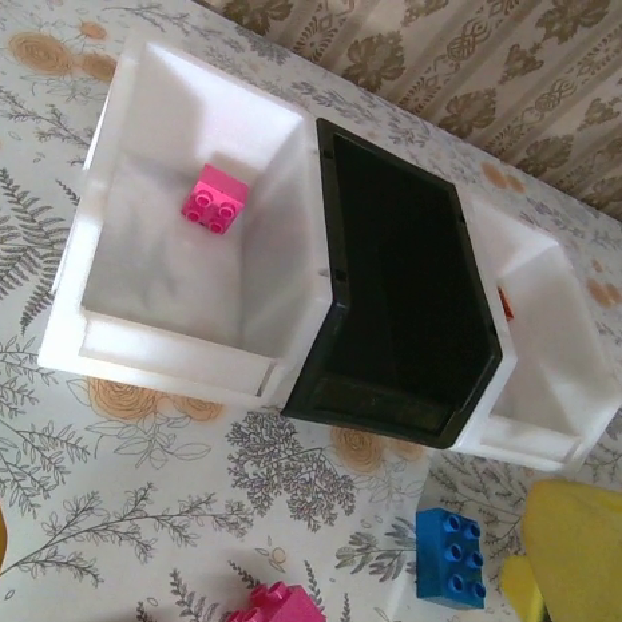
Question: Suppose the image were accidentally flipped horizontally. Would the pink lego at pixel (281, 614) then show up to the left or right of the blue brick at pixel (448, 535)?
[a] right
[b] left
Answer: [a]

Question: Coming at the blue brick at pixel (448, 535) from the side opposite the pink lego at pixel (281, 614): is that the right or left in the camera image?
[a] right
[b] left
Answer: [a]

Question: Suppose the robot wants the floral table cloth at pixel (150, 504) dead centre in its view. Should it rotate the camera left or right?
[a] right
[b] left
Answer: [b]

